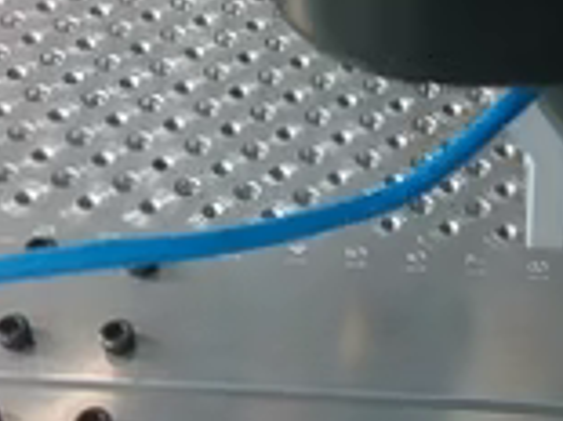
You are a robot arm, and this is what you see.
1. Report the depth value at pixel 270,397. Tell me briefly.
Somewhere near 33.4 cm.
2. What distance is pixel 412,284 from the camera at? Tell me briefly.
That's 35.9 cm.
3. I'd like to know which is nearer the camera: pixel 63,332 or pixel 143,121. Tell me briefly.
Should be pixel 63,332.
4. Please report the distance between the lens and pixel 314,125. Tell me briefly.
Roughly 40.9 cm from the viewpoint.
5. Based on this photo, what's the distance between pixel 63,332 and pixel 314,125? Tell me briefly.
roughly 11.7 cm
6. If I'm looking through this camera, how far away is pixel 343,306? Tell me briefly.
Its depth is about 35.4 cm.
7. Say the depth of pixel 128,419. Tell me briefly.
Roughly 33.1 cm.
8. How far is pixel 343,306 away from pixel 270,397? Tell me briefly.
They're about 3.9 cm apart.
